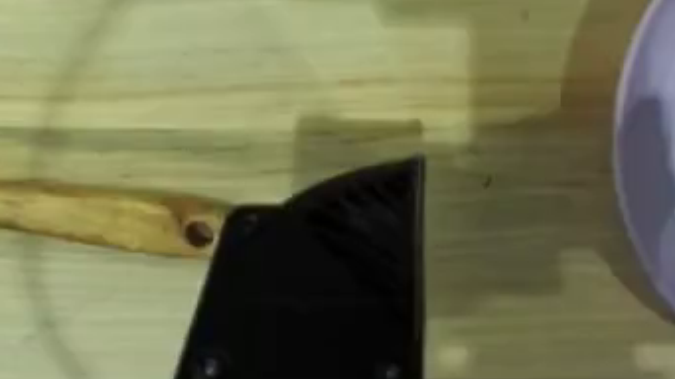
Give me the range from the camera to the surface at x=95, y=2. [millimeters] 255 mm
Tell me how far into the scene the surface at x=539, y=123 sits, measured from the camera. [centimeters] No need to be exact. 25 cm
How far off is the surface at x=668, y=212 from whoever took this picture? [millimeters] 237 mm
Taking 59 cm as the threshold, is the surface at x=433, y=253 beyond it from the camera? No
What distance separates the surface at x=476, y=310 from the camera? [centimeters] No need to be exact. 26 cm
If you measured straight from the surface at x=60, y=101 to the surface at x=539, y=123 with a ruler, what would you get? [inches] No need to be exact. 7 in
